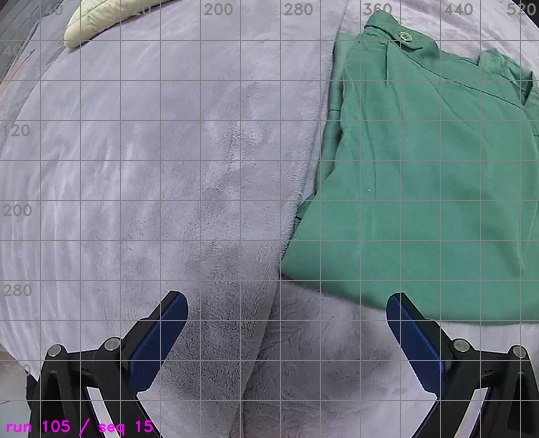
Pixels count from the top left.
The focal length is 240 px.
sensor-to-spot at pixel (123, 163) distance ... 9 inches
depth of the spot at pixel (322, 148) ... 9 inches
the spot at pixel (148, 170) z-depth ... 9 inches
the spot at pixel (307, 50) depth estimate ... 10 inches
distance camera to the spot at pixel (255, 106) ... 9 inches
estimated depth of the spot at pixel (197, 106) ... 9 inches
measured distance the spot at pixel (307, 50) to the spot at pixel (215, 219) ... 10 inches
